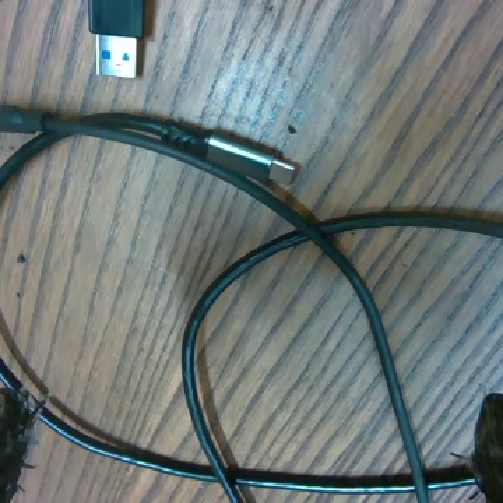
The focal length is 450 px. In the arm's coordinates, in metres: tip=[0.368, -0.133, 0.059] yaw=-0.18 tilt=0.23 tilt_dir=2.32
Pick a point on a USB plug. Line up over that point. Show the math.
USB plug: at (112, 46)
Where the gripper would land: (295, 297)
Offset right in the picture ≈ -0.060 m
Offset up in the picture ≈ 0.082 m
Picture right, in the arm's axes = (cos(yaw), sin(yaw)) = (cos(-0.18), sin(-0.18)) = (0.984, -0.179)
Picture up, in the arm's axes = (-sin(yaw), cos(yaw)) = (0.179, 0.984)
Move = offset right × picture right + offset up × picture up = -0.060 × (0.984, -0.179) + 0.082 × (0.179, 0.984) = (-0.044, 0.091) m
Target = tip + move = (0.368, -0.133) + (-0.044, 0.091) = (0.324, -0.042) m
Distance to move = √((-0.044)² + 0.091²) = 0.101 m
Lined up before the move (within 0.02 m)? 0.101 ≥ 0.02, so no
